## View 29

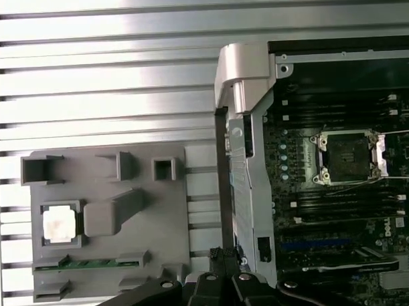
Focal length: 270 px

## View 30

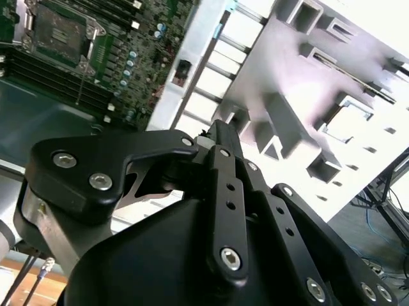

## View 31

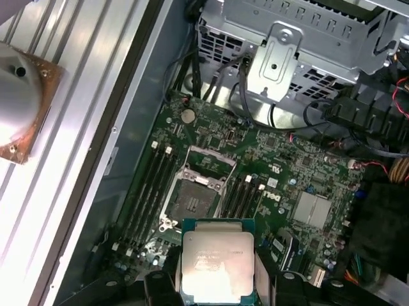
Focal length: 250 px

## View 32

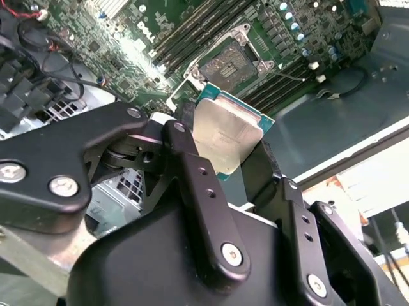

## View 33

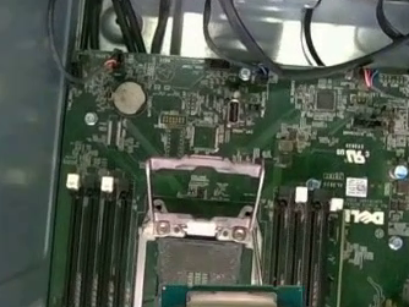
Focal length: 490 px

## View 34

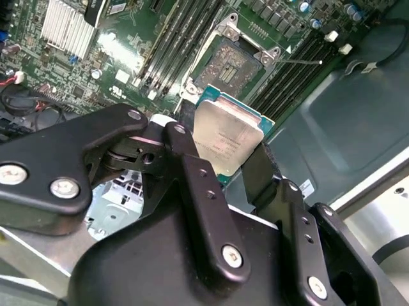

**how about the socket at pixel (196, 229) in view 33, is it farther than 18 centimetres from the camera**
Yes

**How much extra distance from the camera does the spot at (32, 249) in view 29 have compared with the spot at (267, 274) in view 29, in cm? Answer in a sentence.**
From the viewpoint, the spot at (32, 249) in view 29 is farther than the spot at (267, 274) in view 29 by approximately 16.0 centimetres.

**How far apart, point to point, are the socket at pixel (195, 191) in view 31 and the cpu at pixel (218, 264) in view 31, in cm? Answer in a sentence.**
From the socket at pixel (195, 191) in view 31 to the cpu at pixel (218, 264) in view 31 it is 20.7 centimetres.

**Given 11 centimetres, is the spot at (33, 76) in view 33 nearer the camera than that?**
No

